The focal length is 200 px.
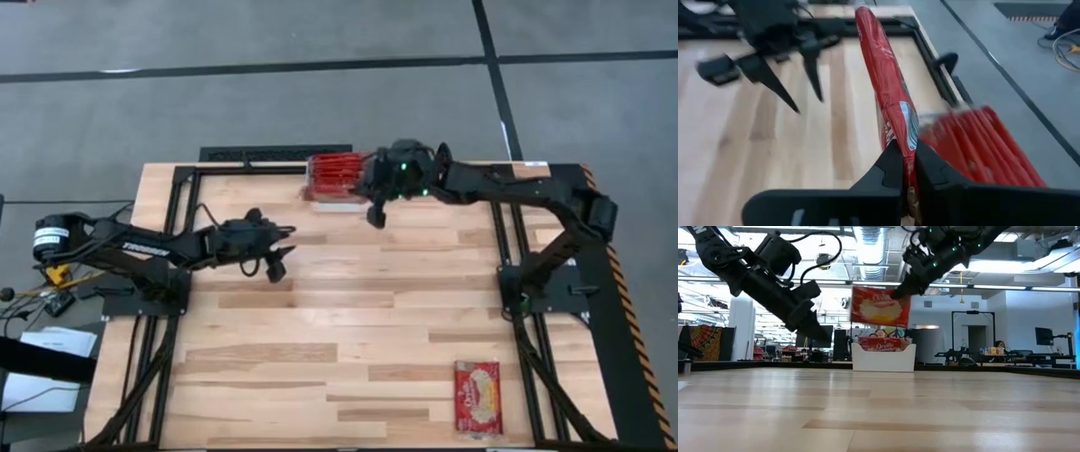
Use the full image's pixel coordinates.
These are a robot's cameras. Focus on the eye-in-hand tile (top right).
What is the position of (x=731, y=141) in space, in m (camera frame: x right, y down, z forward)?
(-0.236, 0.044, 0.317)

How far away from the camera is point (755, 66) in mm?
249

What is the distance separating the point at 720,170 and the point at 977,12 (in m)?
3.115

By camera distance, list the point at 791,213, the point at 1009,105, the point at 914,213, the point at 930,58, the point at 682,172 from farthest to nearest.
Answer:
1. the point at 1009,105
2. the point at 930,58
3. the point at 682,172
4. the point at 914,213
5. the point at 791,213

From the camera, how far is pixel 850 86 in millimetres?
416

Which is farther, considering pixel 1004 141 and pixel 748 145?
pixel 748 145

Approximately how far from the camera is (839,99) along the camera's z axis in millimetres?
392

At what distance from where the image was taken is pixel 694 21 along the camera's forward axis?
1.413 feet

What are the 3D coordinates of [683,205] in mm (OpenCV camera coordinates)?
(-253, 117, 258)

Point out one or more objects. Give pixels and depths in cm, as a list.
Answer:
- bag (885, 94): 10.5 cm

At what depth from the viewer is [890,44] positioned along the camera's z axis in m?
0.521

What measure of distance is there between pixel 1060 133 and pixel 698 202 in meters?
2.018

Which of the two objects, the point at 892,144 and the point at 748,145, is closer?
the point at 892,144

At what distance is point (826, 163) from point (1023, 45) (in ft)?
8.796

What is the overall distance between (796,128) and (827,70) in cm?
15.3

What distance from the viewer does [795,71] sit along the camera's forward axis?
1.403 ft

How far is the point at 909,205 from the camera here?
83 mm

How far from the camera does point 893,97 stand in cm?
10.4
